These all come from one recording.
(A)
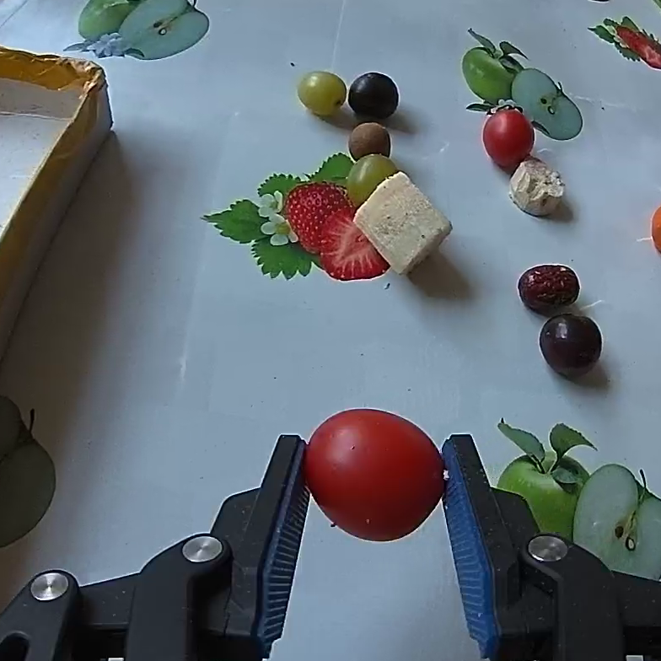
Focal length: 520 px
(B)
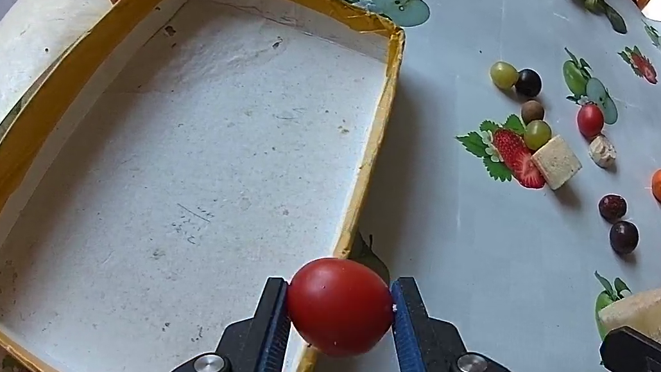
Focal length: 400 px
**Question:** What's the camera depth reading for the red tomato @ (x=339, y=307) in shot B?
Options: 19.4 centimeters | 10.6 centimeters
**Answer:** 10.6 centimeters

